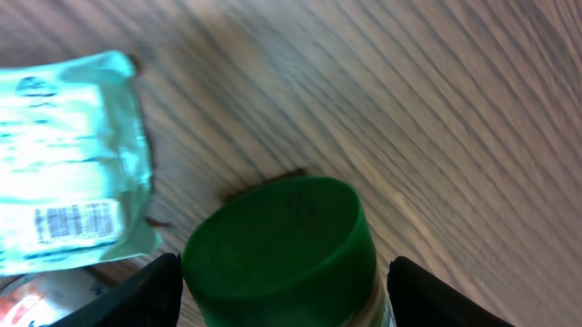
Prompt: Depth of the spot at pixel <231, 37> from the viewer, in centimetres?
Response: It's about 11.7 centimetres away.

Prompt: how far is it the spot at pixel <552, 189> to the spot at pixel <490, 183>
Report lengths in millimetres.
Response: Around 50 millimetres.

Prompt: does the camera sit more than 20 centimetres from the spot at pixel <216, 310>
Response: No.

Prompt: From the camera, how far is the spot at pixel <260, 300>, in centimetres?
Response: Its depth is about 8.6 centimetres.

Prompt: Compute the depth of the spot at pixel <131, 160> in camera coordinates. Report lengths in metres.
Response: 0.113 metres, roughly.

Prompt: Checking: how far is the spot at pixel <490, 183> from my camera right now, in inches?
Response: It's roughly 6.7 inches from the lens.

